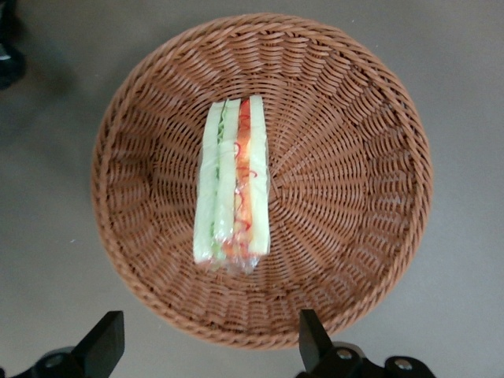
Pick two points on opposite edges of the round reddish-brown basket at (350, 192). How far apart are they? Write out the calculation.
Actual size ≈ 29.0 cm
Opposite edges: (100, 234), (421, 127)
Apparent size = √((421 - 100)² + (234 - 127)²) = 338 px
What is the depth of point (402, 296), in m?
0.34
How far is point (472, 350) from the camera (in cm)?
34.9
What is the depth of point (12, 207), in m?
0.32
